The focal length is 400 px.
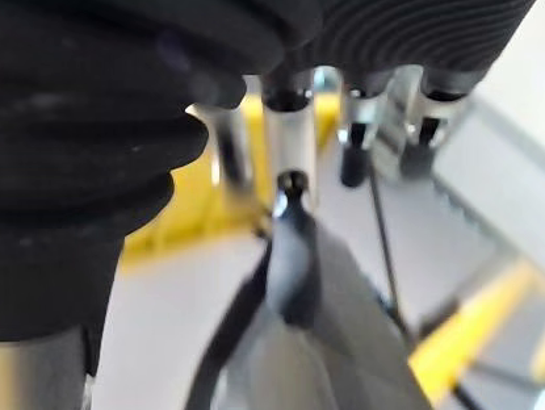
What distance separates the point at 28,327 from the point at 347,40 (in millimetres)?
70

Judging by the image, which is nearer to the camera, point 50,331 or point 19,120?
point 19,120

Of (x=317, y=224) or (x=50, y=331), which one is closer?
(x=50, y=331)

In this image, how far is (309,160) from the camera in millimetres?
112

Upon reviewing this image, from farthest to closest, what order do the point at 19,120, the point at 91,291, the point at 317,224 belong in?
1. the point at 317,224
2. the point at 91,291
3. the point at 19,120

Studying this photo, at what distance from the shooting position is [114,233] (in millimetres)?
62

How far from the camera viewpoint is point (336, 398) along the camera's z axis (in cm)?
7.0

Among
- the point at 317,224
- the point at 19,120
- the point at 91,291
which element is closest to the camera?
the point at 19,120

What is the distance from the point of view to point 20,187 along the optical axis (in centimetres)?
5.1

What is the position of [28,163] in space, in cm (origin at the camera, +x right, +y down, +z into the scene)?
(-2.8, -0.5, 4.9)

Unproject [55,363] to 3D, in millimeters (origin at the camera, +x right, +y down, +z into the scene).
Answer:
(-38, 28, 72)

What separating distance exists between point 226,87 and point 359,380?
0.187ft

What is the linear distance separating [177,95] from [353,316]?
56mm

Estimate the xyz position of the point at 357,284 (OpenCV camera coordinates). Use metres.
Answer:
(0.020, 0.019, 0.092)

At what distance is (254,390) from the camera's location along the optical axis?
0.078 m

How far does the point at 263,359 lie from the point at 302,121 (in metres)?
0.060

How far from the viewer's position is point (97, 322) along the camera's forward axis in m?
0.073

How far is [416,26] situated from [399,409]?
67 mm

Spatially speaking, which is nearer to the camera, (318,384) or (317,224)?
(318,384)

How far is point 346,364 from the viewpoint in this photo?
0.074 meters

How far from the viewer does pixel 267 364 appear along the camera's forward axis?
0.259ft

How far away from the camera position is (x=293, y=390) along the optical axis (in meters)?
0.073
